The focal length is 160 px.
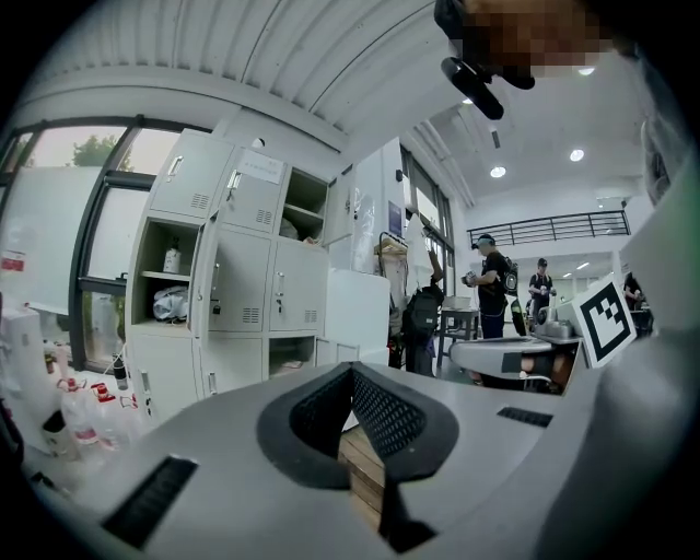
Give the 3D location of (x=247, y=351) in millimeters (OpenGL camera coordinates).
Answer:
(-441, -302, -625)

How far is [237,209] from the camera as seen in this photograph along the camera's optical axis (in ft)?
2.024

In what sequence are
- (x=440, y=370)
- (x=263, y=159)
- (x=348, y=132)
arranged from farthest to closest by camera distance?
(x=440, y=370)
(x=348, y=132)
(x=263, y=159)

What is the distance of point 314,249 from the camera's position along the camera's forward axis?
86.0 cm

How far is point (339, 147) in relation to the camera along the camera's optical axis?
1515mm

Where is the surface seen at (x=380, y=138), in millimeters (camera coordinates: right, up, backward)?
(309, 1439, -1322)

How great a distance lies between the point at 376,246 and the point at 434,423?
1662mm

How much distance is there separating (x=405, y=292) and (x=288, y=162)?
1.277 metres

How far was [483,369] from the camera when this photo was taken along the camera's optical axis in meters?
0.123

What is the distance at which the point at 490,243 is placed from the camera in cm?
132.3

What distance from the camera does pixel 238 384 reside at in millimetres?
580

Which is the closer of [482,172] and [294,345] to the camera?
[294,345]

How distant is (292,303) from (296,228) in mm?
549

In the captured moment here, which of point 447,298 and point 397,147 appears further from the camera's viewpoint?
point 397,147

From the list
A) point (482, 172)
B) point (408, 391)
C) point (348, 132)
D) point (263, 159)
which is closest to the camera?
point (408, 391)

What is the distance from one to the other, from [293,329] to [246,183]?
74.2 centimetres

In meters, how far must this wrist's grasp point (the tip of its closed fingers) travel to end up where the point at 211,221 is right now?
0.649

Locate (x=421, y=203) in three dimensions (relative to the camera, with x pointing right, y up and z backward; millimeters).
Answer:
(1742, 1891, -3561)

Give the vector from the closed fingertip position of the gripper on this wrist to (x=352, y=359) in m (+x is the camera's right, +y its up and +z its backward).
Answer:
(0.009, -0.298, -0.605)

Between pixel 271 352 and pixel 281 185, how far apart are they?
40.64 inches

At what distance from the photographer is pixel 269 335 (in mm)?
693

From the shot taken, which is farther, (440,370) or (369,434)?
(440,370)

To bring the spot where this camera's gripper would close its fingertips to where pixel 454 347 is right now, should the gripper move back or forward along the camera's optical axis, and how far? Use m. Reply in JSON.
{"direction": "forward", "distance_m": 0.044}

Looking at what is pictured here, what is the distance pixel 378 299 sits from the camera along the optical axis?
1.090m

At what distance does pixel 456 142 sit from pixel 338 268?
5.378 m

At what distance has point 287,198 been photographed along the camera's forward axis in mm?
1031

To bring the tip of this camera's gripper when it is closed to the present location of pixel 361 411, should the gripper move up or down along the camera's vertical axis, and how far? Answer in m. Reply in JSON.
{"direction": "down", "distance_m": 0.025}
